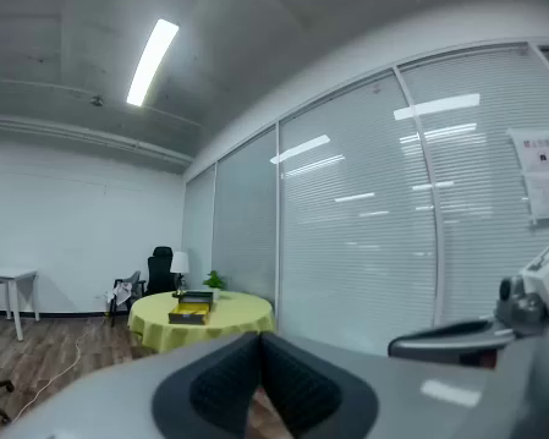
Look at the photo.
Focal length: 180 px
**Estimate the camera's range to the spot at pixel column 263, row 250.**
Around 1.64 m

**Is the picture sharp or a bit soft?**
A bit soft and hazy.

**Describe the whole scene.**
This is an indoor room with white walls, a wood-look floor and a long glass partition with blinds behind it. A round table with a yellow-green cloth holds a lamp, a plant and a box, with chairs nearby and a white table off to the left. Dark gripper parts show in the foreground, and there is a grey surface at the bottom.

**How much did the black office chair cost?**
Can't tell from the photo.

**Which one is closer to the lens, the distant table near column 207, row 320 or the spot at pixel column 124, row 162, in this image?**
The distant table near column 207, row 320

**The spot at pixel column 86, row 219 is how far from the camera?**
Around 2.01 m

